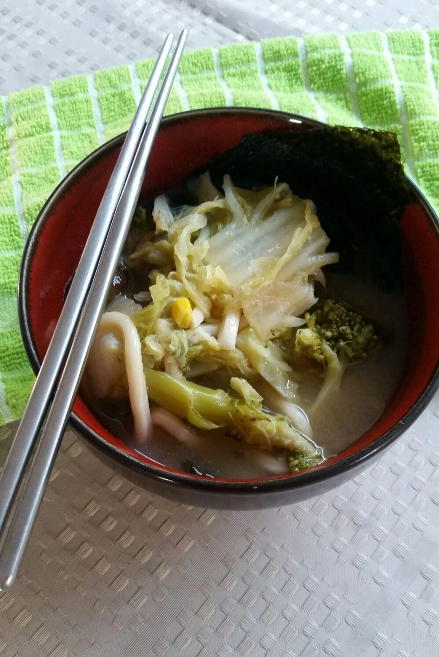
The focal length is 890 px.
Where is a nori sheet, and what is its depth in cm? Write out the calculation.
Position in the image: (334, 189)
Edge pixels: (246, 135), (400, 236)
Apparent span = sqrt((400 - 246)^2 + (236 - 135)^2) = 184 px
Physical span: about 5.9 cm
Distance from the camera = focal length * physical span / apparent span = 890 * 5.9 / 184 = 28.5 cm
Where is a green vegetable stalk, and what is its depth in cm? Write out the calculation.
Position in the image: (224, 412)
Edge pixels: (146, 379), (314, 447)
Apparent span = sqrt((314 - 146)^2 + (447 - 379)^2) = 181 px
Physical span: about 5.2 cm
Distance from the camera = focal length * physical span / apparent span = 890 * 5.2 / 181 = 25.6 cm
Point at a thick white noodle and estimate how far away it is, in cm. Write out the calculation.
Position in the image: (133, 370)
Edge pixels: (117, 312), (147, 438)
Apparent span = sqrt((147 - 117)^2 + (438 - 312)^2) = 130 px
Physical span: about 3.7 cm
Distance from the camera = focal length * physical span / apparent span = 890 * 3.7 / 130 = 25.3 cm
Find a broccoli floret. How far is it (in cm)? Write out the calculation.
Position in the image: (335, 341)
Edge pixels: (312, 408), (347, 305)
Apparent span = sqrt((347 - 312)^2 + (408 - 305)^2) = 109 px
Physical span: about 3.3 cm
Distance from the camera = focal length * physical span / apparent span = 890 * 3.3 / 109 = 26.9 cm
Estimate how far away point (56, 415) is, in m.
0.211
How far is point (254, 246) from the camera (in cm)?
28.3
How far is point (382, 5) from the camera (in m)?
0.382
